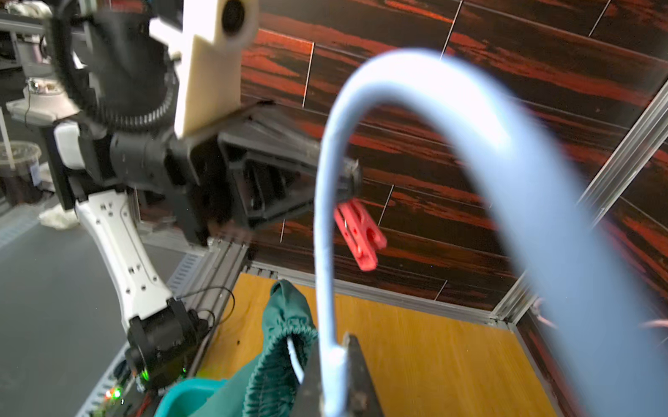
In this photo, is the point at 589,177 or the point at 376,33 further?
the point at 589,177

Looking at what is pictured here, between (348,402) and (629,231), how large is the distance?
2.461 feet

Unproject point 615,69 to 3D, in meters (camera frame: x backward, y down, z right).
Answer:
(-0.501, -0.232, 0.500)

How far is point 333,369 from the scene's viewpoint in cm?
7.6

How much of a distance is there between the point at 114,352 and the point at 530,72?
0.86 meters

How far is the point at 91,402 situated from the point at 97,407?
12 mm

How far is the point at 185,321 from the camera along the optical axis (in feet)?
1.36

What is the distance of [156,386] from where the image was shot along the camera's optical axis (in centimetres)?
44.8

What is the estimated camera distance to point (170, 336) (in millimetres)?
397

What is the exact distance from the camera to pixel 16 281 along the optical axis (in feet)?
1.77

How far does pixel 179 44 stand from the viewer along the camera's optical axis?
0.16 meters

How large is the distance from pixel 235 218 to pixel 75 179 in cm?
33.3

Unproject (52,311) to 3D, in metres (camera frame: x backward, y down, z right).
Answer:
(-0.515, 0.173, -0.513)

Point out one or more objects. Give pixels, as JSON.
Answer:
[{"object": "pale blue hanger", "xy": [422, 84]}, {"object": "red clothespin", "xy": [360, 235]}]

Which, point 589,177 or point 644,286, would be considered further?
point 589,177

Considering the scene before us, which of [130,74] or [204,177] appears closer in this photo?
[204,177]

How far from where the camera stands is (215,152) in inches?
6.60

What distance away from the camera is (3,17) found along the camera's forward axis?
50.9 cm
